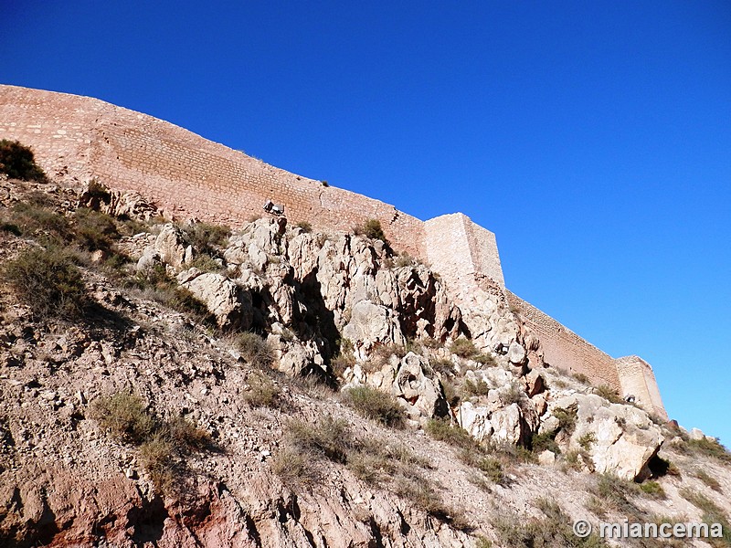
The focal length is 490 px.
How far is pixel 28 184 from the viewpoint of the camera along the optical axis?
33.4 ft

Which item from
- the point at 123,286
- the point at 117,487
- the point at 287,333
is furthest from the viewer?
the point at 287,333

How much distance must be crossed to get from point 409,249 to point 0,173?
11.7m

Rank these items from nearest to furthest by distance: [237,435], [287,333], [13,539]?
[13,539] < [237,435] < [287,333]

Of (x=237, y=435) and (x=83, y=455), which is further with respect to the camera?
(x=237, y=435)

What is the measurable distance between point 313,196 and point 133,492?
1220 centimetres

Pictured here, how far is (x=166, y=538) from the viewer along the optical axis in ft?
13.5

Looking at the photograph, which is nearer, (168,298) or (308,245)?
(168,298)

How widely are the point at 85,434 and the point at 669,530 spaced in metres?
9.60

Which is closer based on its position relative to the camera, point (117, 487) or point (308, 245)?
point (117, 487)

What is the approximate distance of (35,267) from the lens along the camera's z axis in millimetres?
6031

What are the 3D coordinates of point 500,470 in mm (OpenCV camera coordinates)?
(2287, 3341, 8359)

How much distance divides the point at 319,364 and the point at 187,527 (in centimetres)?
518

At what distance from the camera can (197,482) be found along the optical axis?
15.2 ft

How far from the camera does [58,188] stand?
10.4m

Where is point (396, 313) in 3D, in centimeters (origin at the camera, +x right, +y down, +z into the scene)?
(73, 95, 1182)

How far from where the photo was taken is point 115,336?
6.10 m

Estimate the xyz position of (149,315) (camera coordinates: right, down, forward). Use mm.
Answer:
(-3151, 606, 7184)

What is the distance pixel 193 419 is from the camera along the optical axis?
219 inches

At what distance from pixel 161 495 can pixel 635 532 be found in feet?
25.5

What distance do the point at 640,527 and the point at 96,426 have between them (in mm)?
8642

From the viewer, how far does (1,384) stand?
455cm

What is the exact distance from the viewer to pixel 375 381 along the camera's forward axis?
993 cm
